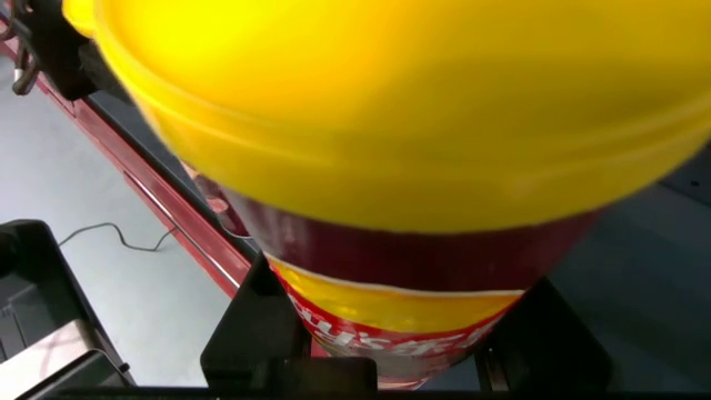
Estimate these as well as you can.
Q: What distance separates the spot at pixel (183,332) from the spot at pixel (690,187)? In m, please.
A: 1.276 metres
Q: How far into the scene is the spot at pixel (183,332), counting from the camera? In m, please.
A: 1.168 metres
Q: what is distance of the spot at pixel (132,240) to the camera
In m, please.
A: 1.360 metres
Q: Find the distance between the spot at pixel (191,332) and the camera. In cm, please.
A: 116.4 centimetres
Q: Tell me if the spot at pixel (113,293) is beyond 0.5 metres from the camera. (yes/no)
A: yes
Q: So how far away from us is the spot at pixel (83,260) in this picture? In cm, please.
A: 134.7 centimetres
